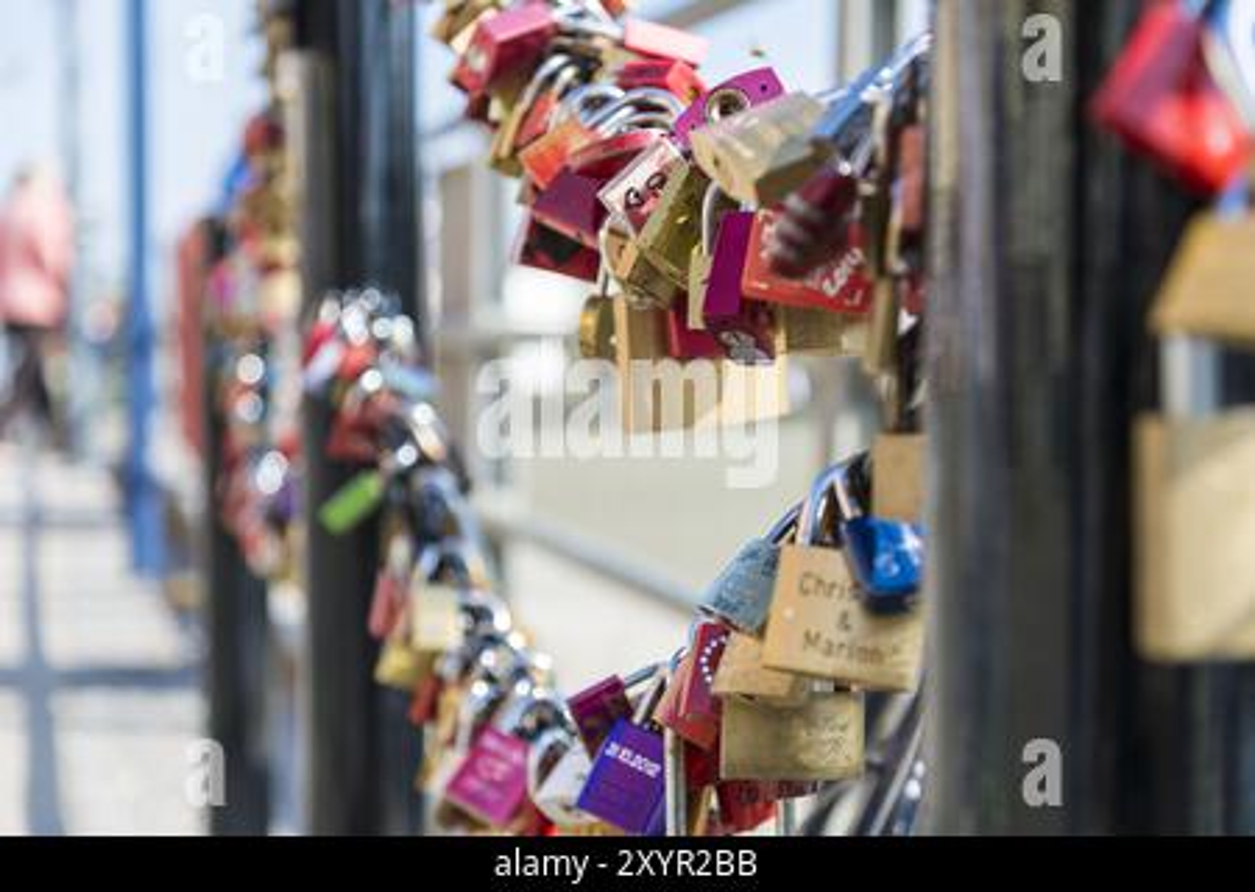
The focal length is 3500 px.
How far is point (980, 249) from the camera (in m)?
1.00
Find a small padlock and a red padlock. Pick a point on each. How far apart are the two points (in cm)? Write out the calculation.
Small padlock: at (729, 296), depth ~ 123.0 cm
Red padlock: at (812, 285), depth ~ 117.2 cm
Difference in the image plane ~ 2.6 cm
Depth difference = 123.0 - 117.2 = 5.8 cm
Total distance = sqrt(difference in the image plane**2 + depth difference**2) = sqrt(2.6**2 + 5.8**2) = 6.4 cm
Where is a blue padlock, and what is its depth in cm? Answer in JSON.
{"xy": [879, 550], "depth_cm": 113.3}
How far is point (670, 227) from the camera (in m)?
1.27
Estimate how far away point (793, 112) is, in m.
1.14
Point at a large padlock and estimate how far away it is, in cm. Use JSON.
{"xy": [835, 611], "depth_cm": 114.5}
